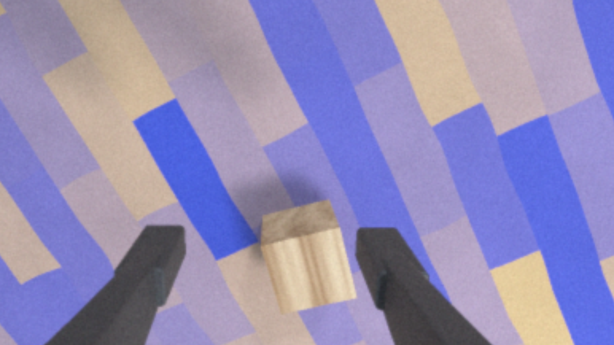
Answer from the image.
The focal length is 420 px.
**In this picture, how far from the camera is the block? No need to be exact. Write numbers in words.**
One hundred sixty-eight millimetres

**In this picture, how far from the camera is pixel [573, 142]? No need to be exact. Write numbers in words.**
One hundred eighty-five millimetres

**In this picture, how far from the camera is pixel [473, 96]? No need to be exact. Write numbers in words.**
One hundred eighty-one millimetres

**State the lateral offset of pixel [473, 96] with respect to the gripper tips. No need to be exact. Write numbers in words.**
Eighty-six millimetres to the right

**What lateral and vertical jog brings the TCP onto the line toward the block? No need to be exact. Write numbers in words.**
Fourteen millimetres to the right; thirty-one millimetres down

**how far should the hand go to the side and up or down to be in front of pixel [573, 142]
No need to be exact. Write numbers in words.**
One hundred thirty-two millimetres to the right; ten millimetres up

